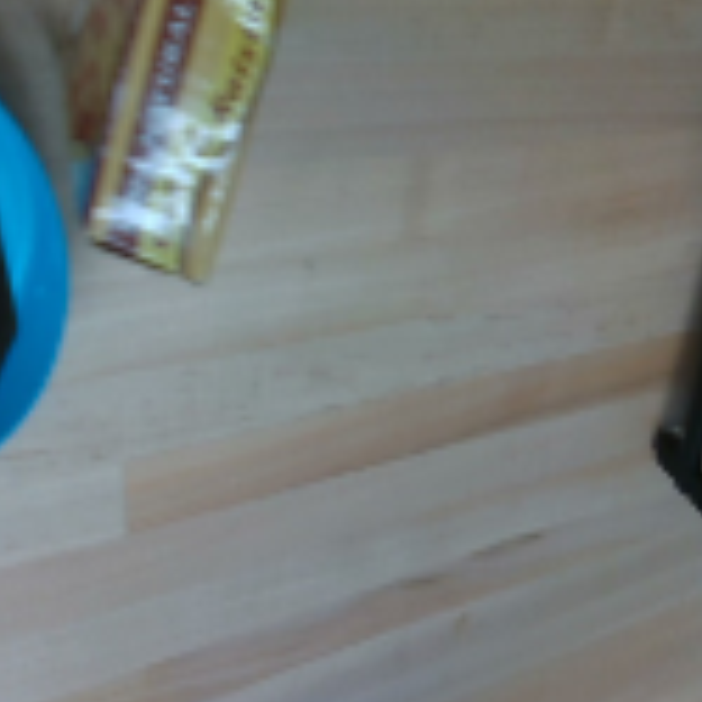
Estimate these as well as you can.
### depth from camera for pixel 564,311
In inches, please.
Roughly 19.1 inches.

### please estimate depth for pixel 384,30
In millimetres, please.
Roughly 384 millimetres.

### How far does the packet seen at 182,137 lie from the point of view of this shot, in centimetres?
Roughly 22.6 centimetres.

